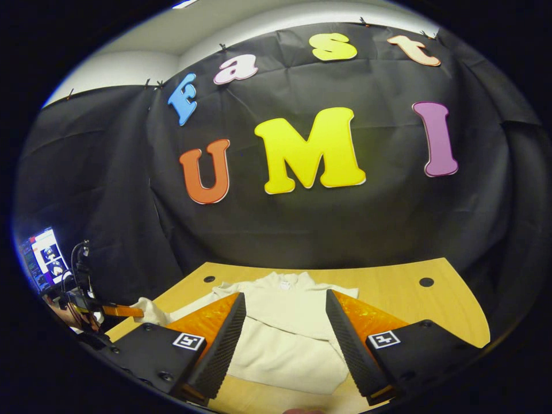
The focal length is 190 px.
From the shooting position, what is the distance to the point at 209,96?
0.70 metres

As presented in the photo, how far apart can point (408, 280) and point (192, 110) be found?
1.23 metres

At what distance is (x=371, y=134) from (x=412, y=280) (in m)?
0.57

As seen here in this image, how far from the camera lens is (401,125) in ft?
1.49

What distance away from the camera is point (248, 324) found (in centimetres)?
41.6

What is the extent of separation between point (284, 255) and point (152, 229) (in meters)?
0.78

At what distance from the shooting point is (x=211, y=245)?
2.862 ft

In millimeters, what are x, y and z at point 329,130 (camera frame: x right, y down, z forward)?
(176, -294, 551)

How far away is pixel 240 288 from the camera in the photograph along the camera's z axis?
613 millimetres

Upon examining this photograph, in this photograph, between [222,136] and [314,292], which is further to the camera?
[222,136]

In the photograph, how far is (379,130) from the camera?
0.49m

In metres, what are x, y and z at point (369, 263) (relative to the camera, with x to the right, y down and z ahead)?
(0.357, 0.246, 0.612)

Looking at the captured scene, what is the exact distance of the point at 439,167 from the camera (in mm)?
429

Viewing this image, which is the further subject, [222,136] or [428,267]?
[222,136]

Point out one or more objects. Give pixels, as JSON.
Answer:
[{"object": "monitor", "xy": [44, 259]}]

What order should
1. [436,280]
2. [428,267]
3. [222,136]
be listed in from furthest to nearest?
1. [222,136]
2. [428,267]
3. [436,280]

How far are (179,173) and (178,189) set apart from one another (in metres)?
0.10

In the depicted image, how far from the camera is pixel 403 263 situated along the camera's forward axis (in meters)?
0.56
